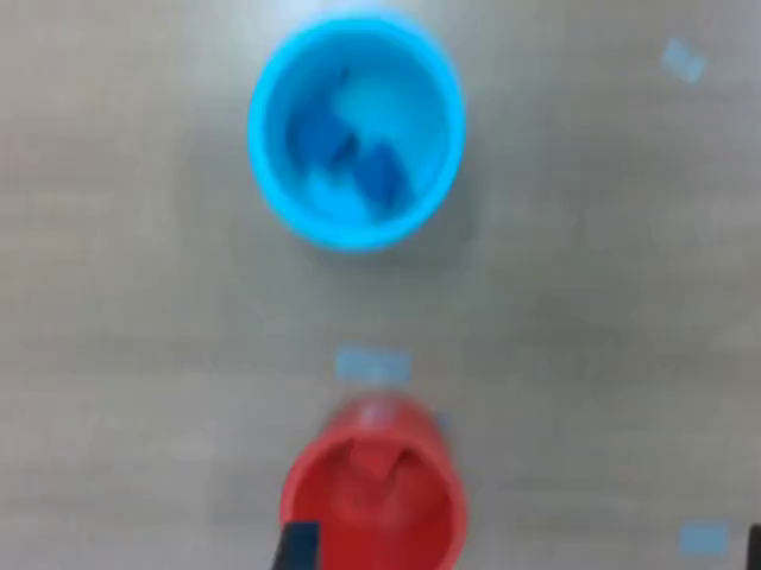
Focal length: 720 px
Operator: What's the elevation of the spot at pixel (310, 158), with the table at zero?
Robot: It's 1.8 centimetres up.
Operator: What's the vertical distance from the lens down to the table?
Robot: It's 41.1 centimetres up.
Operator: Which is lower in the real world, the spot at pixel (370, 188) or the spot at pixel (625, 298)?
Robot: The spot at pixel (625, 298) is lower.
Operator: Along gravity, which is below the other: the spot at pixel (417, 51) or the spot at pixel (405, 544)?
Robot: It's the spot at pixel (405, 544).
